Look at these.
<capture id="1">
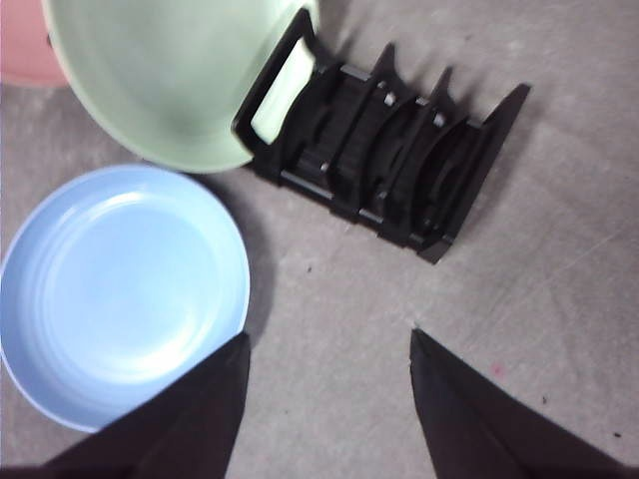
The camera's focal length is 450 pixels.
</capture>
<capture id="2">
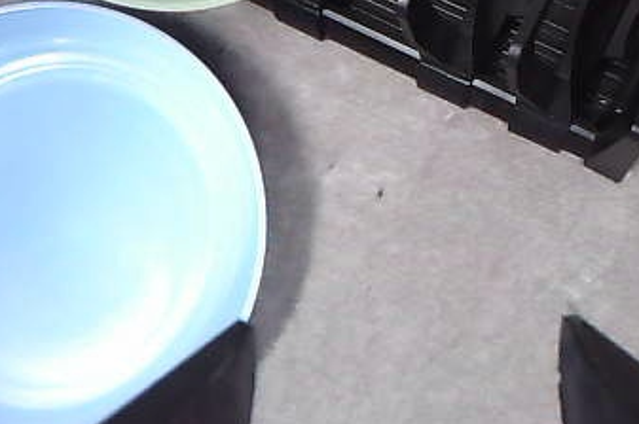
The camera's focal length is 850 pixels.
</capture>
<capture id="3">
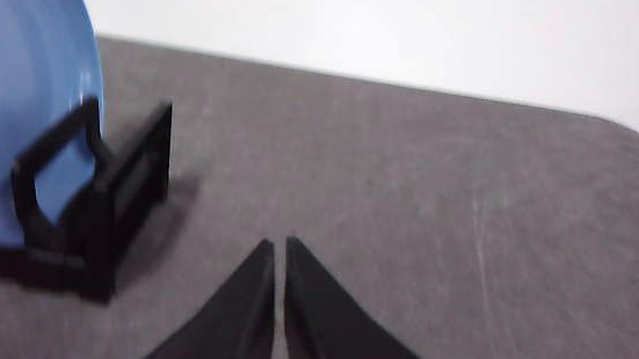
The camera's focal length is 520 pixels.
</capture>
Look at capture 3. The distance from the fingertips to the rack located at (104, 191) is 176 mm.
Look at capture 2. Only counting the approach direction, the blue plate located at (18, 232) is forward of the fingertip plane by 224 mm.
